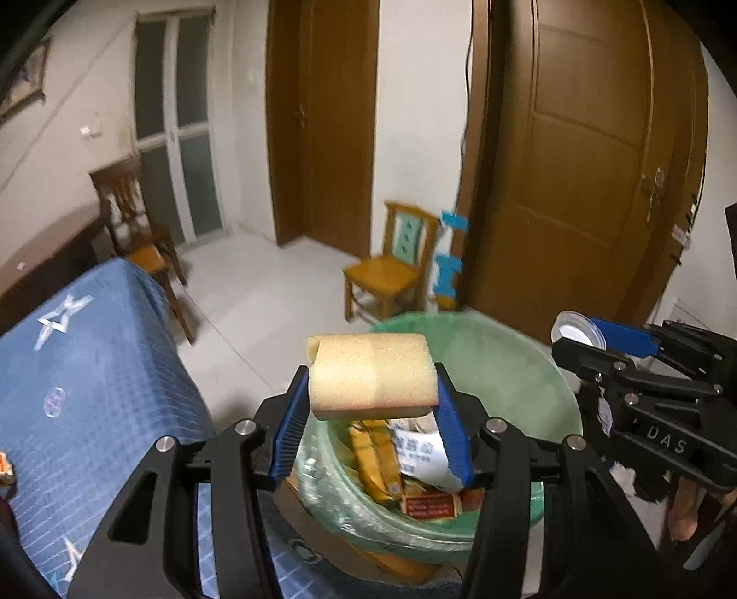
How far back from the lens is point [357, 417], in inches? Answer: ~4.2 in
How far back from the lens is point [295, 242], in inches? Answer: ~89.6 in
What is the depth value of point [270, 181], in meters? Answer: ~1.880 m
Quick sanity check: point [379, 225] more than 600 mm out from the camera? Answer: Yes
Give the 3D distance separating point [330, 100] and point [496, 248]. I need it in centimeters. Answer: ~137.1 cm
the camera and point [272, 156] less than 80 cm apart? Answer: No
